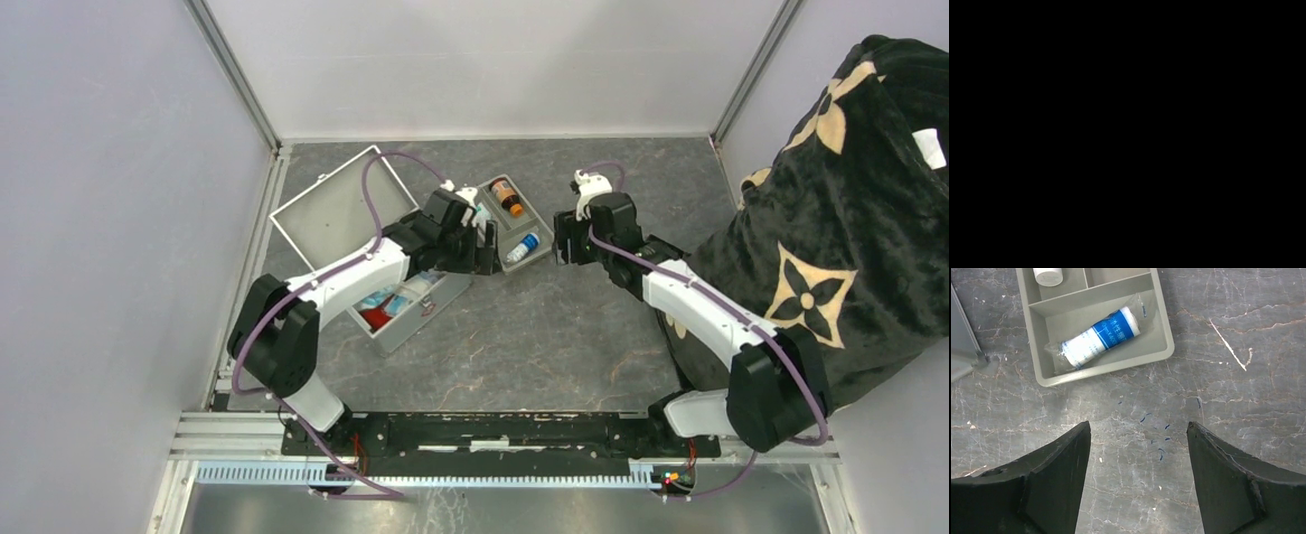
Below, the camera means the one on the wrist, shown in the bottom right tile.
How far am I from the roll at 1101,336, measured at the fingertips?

131 millimeters.

